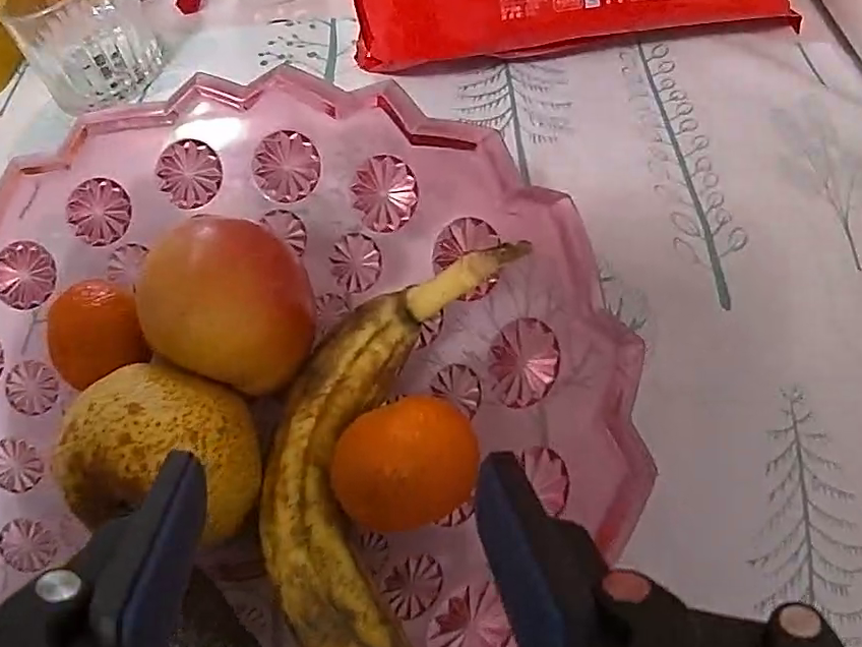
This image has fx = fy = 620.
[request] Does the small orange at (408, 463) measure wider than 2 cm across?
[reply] yes
